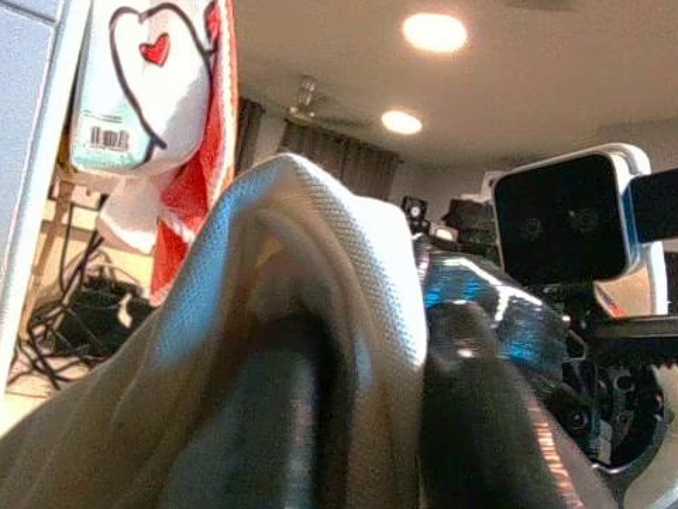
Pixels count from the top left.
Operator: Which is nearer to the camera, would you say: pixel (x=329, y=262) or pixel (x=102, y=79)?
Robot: Pixel (x=329, y=262).
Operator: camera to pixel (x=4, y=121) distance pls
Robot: About 29.2 centimeters.
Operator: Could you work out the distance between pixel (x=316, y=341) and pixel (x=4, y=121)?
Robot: Best guess: 28.7 centimeters.
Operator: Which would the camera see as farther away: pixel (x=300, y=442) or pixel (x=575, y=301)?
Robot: Probably pixel (x=575, y=301).
